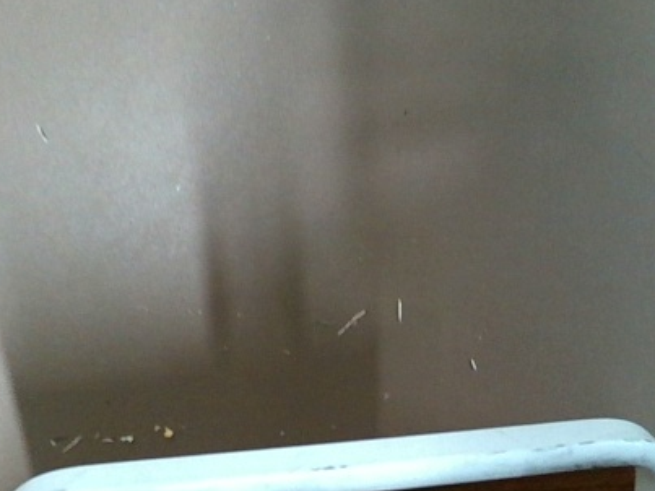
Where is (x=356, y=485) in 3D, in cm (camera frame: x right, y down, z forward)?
(0.7, 6.1, 15.6)

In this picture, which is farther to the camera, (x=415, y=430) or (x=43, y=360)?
(x=415, y=430)

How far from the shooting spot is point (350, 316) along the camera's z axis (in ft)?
0.95

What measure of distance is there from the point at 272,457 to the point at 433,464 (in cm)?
4.2

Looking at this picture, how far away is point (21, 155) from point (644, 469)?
0.834 feet

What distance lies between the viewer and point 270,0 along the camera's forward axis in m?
0.26

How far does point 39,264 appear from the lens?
10.82 inches

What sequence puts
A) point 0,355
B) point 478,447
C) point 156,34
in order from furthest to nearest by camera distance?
point 0,355 > point 156,34 > point 478,447

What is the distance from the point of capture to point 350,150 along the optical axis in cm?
27.4

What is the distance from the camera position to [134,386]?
290mm

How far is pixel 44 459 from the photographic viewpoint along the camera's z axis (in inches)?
11.58

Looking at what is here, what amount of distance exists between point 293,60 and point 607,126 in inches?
5.54

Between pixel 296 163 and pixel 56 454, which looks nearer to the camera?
pixel 296 163

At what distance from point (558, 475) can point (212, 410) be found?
0.16m

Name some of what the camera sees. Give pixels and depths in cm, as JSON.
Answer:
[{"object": "white bar handle", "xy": [334, 475], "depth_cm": 15.6}]

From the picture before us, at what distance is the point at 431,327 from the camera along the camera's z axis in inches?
11.55

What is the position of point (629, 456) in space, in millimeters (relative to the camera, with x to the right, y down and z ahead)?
(83, 58, 163)

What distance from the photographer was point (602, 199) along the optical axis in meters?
0.29
